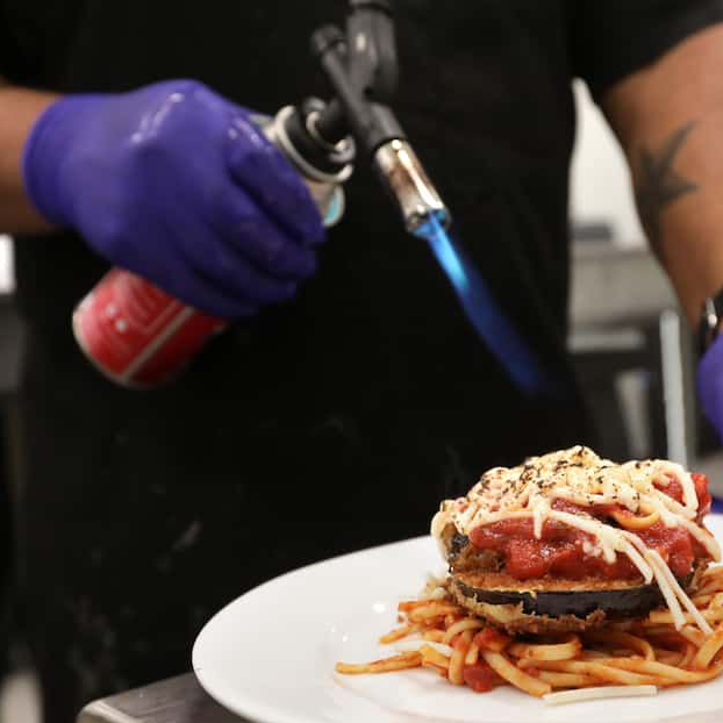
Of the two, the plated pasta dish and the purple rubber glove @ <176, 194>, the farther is the purple rubber glove.
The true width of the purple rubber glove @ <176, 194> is 93 mm.
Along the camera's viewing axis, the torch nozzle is 744 mm out.
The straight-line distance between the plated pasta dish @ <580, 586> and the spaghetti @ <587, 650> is 27 mm.
